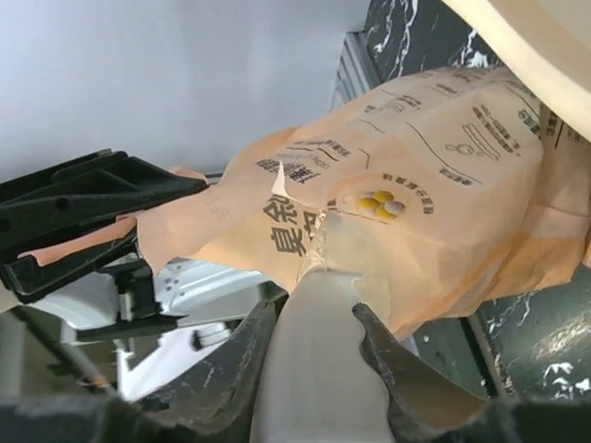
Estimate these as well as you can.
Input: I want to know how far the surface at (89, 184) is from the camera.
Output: 0.319 metres.
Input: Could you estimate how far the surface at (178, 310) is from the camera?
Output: 0.624 metres.
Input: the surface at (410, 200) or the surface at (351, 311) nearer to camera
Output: The surface at (351, 311).
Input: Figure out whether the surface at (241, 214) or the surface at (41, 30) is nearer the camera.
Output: The surface at (241, 214).
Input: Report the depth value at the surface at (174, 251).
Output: 0.262 metres.
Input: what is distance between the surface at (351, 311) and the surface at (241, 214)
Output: 0.133 metres.
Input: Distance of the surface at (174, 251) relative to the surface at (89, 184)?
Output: 0.096 metres.
